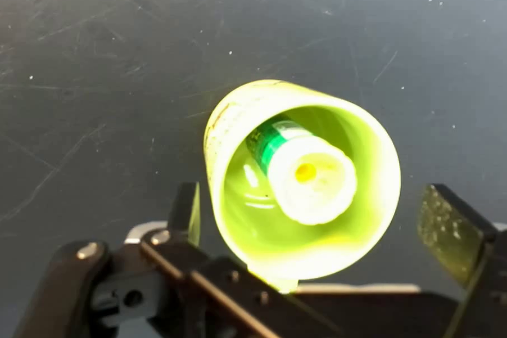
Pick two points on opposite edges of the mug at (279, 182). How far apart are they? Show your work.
Physical span ≈ 8.2 cm
Edge pixels: (213, 210), (389, 137)
Span in pixels = √((389 - 213)² + (210 - 137)²) = 191 px
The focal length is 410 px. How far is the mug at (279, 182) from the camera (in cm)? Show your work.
Distance from the camera = focal length × physical span / span in pixels = 410 × 8.2 / 191 = 17.6 cm
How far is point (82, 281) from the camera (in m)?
0.10
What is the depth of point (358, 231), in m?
0.19
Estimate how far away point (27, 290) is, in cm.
28.4
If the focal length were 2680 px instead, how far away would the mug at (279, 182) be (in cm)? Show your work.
Distance from the camera = focal length × physical span / span in pixels = 2680 × 8.2 / 191 = 115.1 cm
